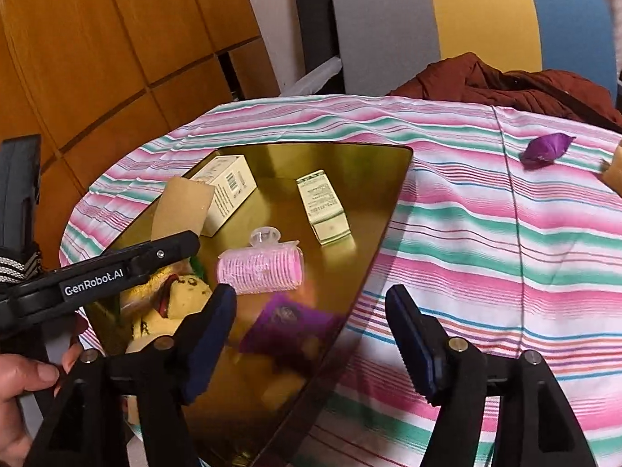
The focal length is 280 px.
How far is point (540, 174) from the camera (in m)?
0.226
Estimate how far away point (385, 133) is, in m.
0.354
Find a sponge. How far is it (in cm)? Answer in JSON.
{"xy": [181, 206], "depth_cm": 20.8}
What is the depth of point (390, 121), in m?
0.375
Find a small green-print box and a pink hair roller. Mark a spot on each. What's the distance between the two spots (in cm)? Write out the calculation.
Small green-print box: pixel (325, 206), depth ≈ 23.6 cm
Pink hair roller: pixel (260, 269), depth ≈ 19.8 cm
Offset across the image ≈ 6.8 cm
Depth offset = 23.6 − 19.8 = 3.8 cm
Distance = √(offset across the image² + depth offset²) = √(6.8² + 3.8²) = 7.8 cm
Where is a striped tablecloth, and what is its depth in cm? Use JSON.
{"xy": [513, 260], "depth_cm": 16.9}
